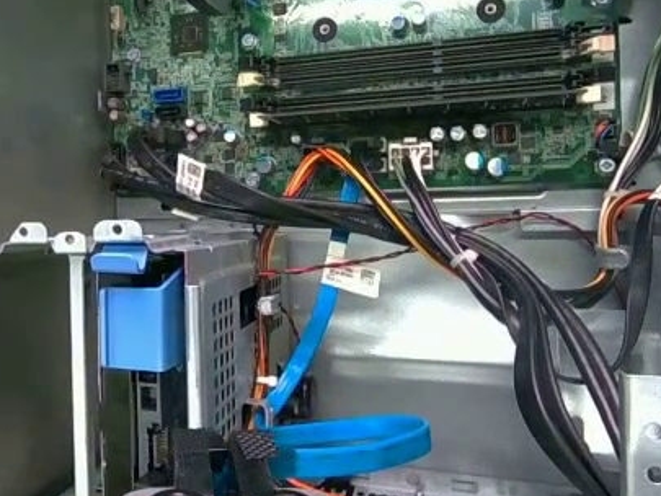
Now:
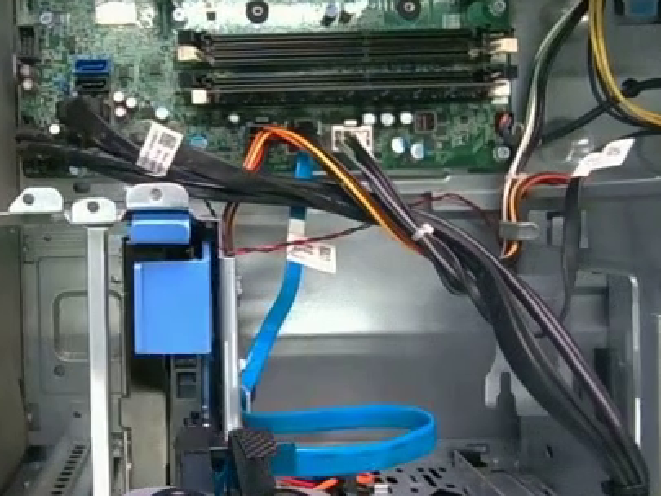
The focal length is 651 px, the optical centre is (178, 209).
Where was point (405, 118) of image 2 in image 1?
[478, 131]
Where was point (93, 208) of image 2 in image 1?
[70, 240]
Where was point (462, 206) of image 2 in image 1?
[557, 226]
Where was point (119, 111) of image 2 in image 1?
[191, 136]
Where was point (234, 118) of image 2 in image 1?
[295, 139]
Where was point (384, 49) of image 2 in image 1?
[458, 58]
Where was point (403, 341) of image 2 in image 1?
[494, 371]
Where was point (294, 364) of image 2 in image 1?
[372, 385]
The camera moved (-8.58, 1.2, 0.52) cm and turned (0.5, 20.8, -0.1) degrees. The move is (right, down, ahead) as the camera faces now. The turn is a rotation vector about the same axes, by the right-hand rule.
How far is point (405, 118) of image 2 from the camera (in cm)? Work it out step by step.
Same point in image 1: (478, 131)
Lens distortion: small
Without the rotation = (478, 131) rotated by (-0.5, -20.8, 0.1) degrees = (223, 144)
Parallax in x = 223 - 405 = -182 px
Pixels from centre = 223 - 178 = 45 px
Depth = (focal length * move right - pixels from centre * move ahead) / parallax = (651 * (-8.58) - 45 * 0.52) / (-182) = (-5585.58 - 23.4) / (-182) = -5608.98 / (-182) = 30.8 cm
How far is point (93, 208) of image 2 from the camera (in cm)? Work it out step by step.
Same point in image 1: (70, 240)
Lens distortion: small
Without the rotation = (70, 240) rotated by (-0.5, -20.8, 0.1) degrees = (-201, 250)
Parallax in x = -201 - 93 = -294 px
Pixels from centre = -201 - 178 = -379 px
Depth = (focal length * move right - pixels from centre * move ahead) / parallax = (651 * (-8.58) - (-379) * 0.52) / (-294) = (-5585.58 - (-197.08)) / (-294) = -5388.5 / (-294) = 18.3 cm
